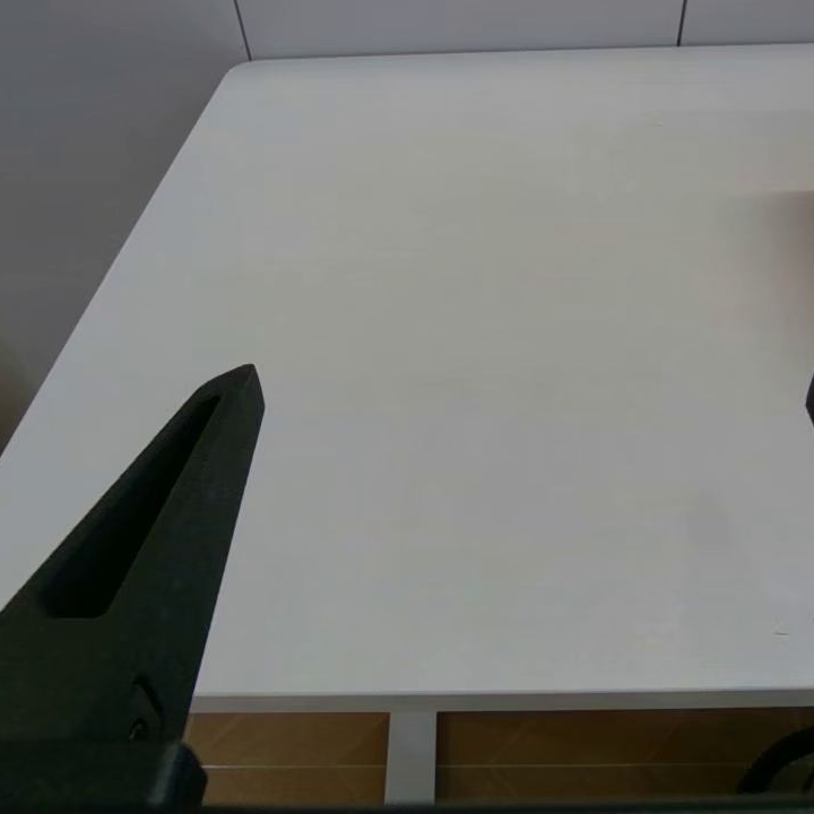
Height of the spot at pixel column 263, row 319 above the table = 0.0cm
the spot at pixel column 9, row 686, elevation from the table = 21.2cm
